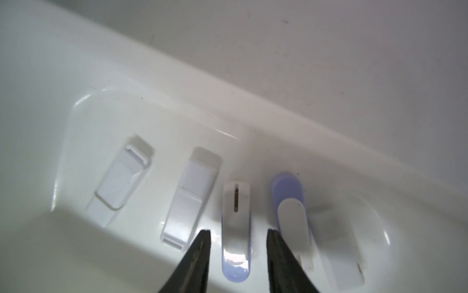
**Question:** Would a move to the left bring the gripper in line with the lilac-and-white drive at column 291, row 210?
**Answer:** nope

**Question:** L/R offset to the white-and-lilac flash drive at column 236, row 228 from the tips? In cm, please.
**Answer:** right: 0.1 centimetres

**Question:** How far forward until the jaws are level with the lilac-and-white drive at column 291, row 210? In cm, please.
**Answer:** about 0.7 centimetres

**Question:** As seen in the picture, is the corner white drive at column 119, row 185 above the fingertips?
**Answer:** yep

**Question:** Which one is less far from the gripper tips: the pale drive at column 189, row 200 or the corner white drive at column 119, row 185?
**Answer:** the pale drive

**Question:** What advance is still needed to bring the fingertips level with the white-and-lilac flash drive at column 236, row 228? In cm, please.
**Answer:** about 0.6 centimetres

